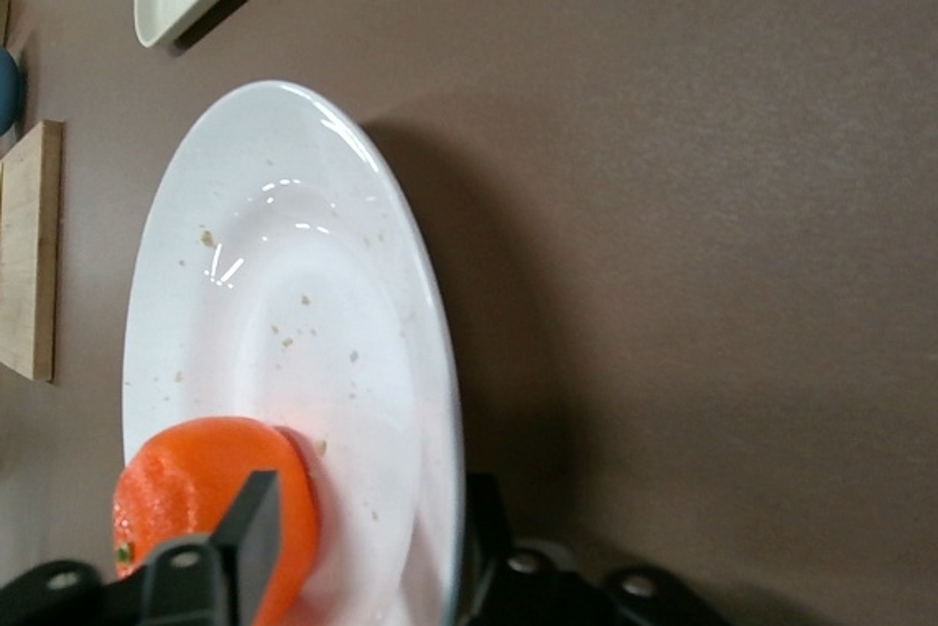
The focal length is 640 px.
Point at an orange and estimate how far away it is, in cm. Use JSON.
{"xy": [175, 491], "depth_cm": 19.7}
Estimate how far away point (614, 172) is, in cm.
14.5
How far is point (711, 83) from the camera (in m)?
0.13
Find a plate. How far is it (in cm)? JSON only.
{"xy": [285, 302], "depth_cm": 24.6}
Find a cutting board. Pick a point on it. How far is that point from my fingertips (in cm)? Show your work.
Where the fingertips would meet: pixel (373, 508), depth ≈ 16.4 cm
Cutting board: pixel (18, 338), depth ≈ 63.3 cm
Ahead = object depth - fingertip depth = 63.3 - 16.4 = 46.9 cm
Right of the fingertips ≈ -38.7 cm
Down from the fingertips ≈ 0.3 cm
Straight-line distance = √(ahead² + right² + down²) = √(46.9² + (-38.7)² + 0.3²) = 60.8 cm
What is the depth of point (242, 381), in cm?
27.1
